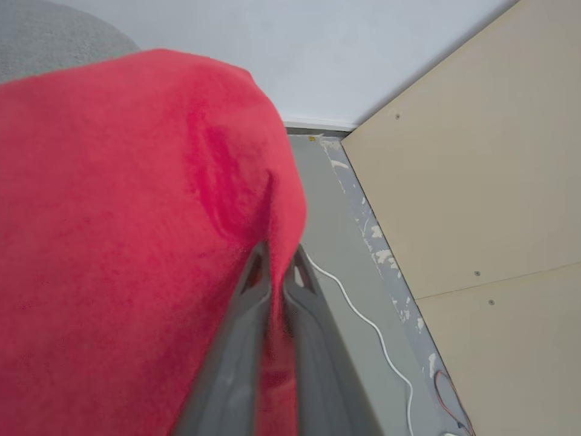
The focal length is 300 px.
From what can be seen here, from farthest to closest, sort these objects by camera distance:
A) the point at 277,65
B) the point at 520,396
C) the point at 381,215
the point at 381,215, the point at 520,396, the point at 277,65

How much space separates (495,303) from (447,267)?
15.5 centimetres

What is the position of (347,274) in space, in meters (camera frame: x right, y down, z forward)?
(0.164, 0.162, 0.861)

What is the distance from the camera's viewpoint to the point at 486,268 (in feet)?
2.65

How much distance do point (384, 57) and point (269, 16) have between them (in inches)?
13.49

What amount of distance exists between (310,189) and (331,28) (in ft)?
1.37

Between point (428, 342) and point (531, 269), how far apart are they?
1.260 ft

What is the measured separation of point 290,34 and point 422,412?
3.218 feet

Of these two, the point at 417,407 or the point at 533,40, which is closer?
the point at 533,40

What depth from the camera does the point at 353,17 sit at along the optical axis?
0.58 metres

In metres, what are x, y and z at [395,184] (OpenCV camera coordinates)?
(0.339, -0.107, 0.983)

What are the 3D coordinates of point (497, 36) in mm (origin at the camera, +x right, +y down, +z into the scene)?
(466, -409, 692)

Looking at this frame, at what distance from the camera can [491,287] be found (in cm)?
80.8

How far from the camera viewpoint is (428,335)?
0.94 metres

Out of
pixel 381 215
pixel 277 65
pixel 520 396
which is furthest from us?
pixel 381 215

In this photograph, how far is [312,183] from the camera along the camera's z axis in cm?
92.3

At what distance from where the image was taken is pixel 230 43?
0.53 meters

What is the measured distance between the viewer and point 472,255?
0.83m

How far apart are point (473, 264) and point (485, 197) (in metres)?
0.20

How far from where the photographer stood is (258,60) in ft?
1.97

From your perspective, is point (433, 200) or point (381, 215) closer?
point (433, 200)

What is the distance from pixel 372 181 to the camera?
3.433ft

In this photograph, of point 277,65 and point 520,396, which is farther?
point 520,396
